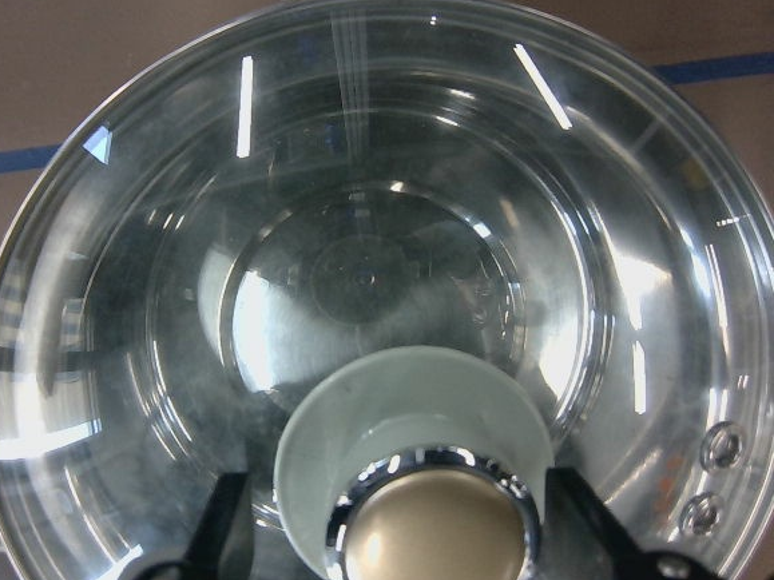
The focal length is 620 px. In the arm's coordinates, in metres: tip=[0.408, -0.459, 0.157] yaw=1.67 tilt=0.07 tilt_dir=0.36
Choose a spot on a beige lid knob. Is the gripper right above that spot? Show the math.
Beige lid knob: pixel (436, 527)
Going straight down, the gripper lands at: (371, 350)
Error right in the picture: about 0.004 m
Error up in the picture: about 0.014 m, ignoring height (the point only appears below the landing spot because of the viewpoint)
Picture right, in the arm's axes = (cos(yaw), sin(yaw)) = (cos(1.67), sin(1.67)) = (-0.099, 0.995)
Picture up, in the arm's axes = (-sin(yaw), cos(yaw)) = (-0.995, -0.099)
Move = error right * picture right + error up * picture up = 0.004 * (-0.099, 0.995) + 0.014 * (-0.995, -0.099) = (-0.014, 0.003) m
New position = tip + move = (0.408, -0.459) + (-0.014, 0.003) = (0.394, -0.456) m
Length of the move = sqrt((-0.014)^2 + 0.003^2) = 0.014 m
Lined up (within 0.02 m)? 0.014 < 0.02, so yes
